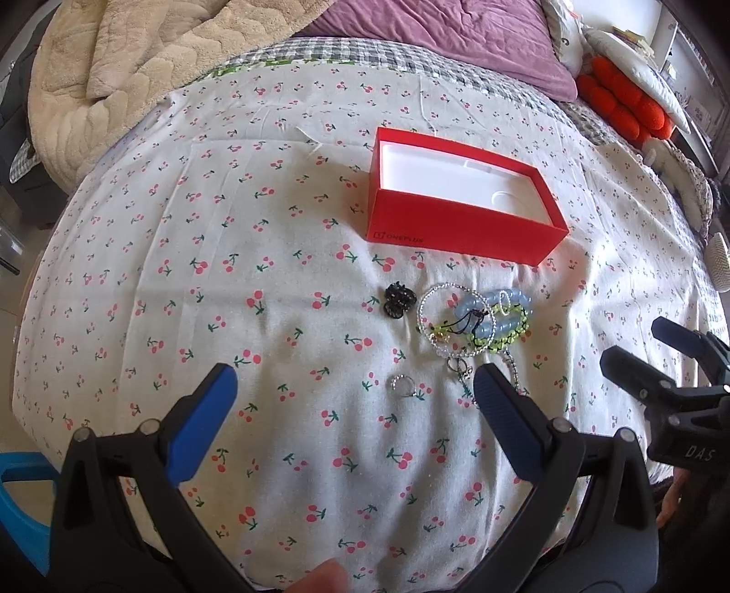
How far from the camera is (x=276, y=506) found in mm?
130

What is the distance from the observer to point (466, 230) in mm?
205

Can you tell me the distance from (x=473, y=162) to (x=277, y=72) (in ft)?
1.027

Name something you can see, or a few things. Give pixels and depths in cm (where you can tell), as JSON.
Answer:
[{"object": "cherry-print sheet", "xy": [228, 255], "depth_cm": 20.9}, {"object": "small dark ornament", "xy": [398, 299], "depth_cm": 19.9}, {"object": "silver pendant", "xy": [460, 367], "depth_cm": 18.8}, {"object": "small silver ring", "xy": [403, 383]}]

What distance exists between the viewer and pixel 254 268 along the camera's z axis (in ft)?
0.672

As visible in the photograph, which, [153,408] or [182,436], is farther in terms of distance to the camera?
[153,408]

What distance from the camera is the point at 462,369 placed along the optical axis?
188 mm

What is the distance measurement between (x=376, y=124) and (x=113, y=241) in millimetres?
327

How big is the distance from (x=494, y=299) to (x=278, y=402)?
18.6cm

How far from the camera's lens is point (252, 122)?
0.272 m

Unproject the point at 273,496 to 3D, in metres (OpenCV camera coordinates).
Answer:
(-0.049, 0.129, 0.133)

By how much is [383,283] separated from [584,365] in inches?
8.28

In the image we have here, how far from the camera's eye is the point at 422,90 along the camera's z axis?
338 millimetres

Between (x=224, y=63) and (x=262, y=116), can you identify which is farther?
(x=224, y=63)

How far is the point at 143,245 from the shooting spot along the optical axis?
21.3 centimetres

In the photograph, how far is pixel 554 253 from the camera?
0.812 feet

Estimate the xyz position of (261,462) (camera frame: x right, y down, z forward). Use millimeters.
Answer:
(-57, 107, 142)

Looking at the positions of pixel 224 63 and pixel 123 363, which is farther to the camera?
pixel 224 63
